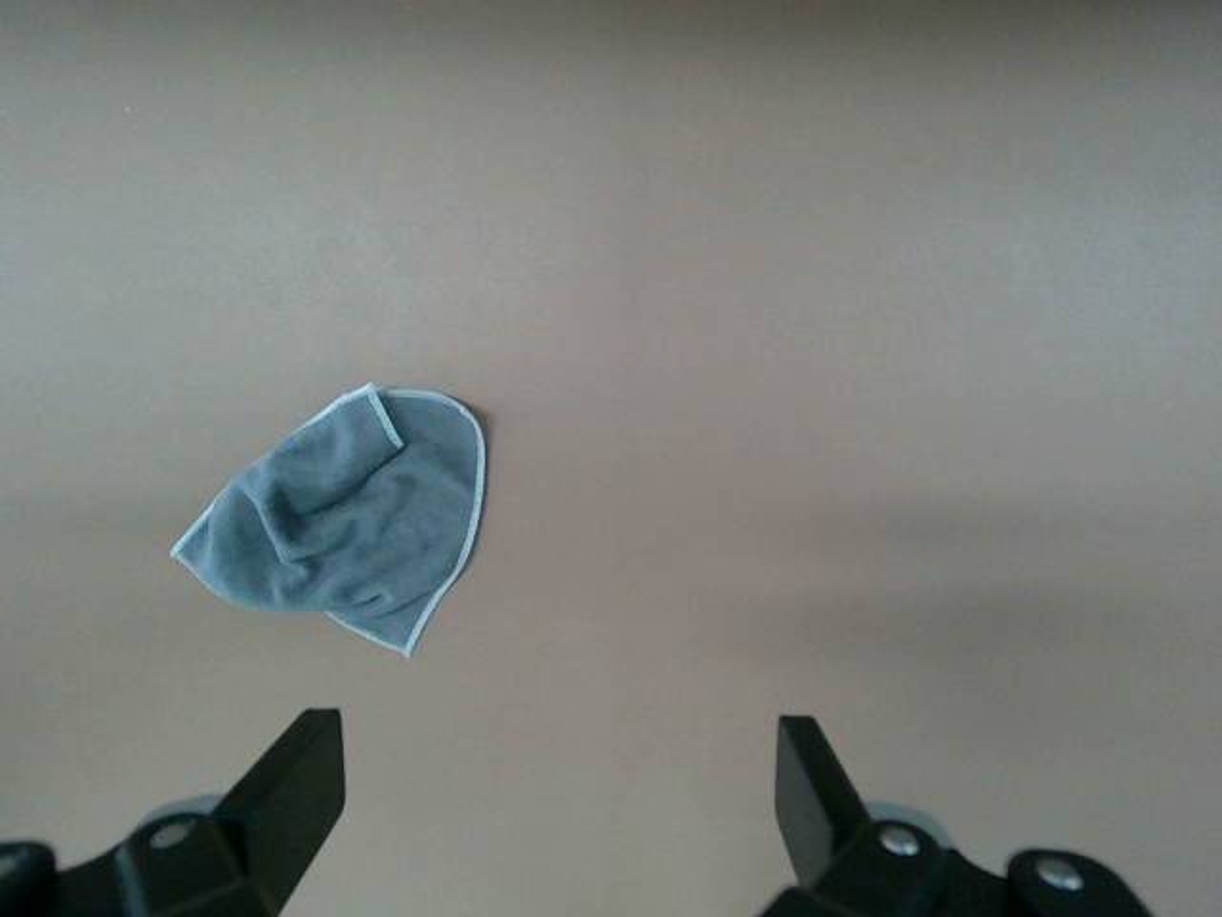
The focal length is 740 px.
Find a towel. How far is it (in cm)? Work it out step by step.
Pixel: (350, 524)
Edges: (242, 470), (475, 540)
Apparent size = √((475 − 242)² + (540 − 470)²) = 243 px
Physical size ≈ 18.6 cm
Distance = focal length × physical size / apparent size = 740 × 18.6 / 243 = 56.6 cm
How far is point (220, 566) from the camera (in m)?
0.579
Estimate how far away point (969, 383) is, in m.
0.554
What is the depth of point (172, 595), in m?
0.606
